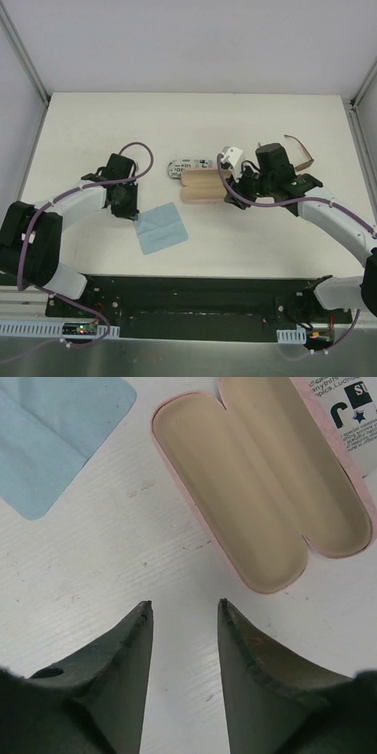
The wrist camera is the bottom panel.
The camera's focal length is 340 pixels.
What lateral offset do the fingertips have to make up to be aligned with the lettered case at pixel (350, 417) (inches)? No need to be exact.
4 in to the right, approximately.
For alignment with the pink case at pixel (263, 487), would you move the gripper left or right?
That's right.
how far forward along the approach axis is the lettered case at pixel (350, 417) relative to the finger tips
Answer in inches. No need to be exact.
Roughly 6 in.
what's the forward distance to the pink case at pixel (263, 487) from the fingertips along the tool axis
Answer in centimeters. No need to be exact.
Roughly 13 cm.
